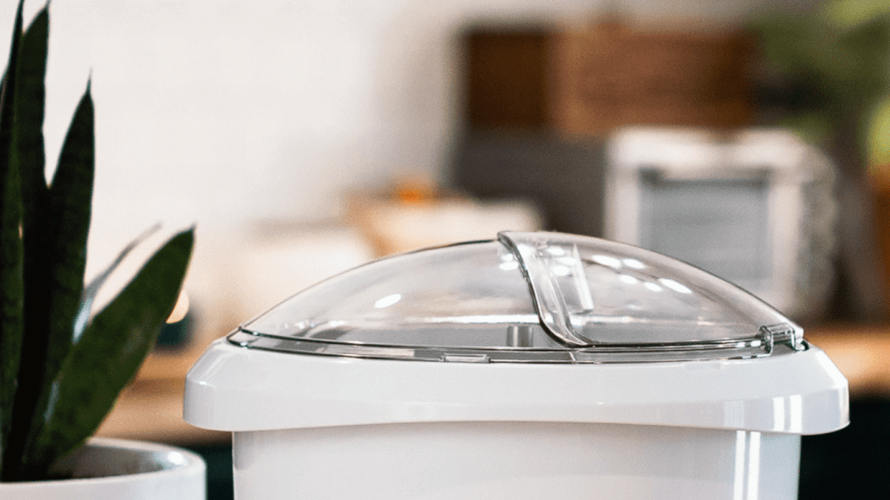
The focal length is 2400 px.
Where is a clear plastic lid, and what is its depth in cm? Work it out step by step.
Pixel: (526, 305)
Edge pixels: (231, 339), (796, 326)
Size in the image = √((796 - 231)² + (339 - 326)²) = 565 px
Real size ≈ 26.6 cm
Depth = focal length × real size / size in the image = 2400 × 26.6 / 565 = 113.0 cm
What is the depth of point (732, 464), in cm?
105.6
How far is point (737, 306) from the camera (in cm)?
113.4
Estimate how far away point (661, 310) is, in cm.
113.3
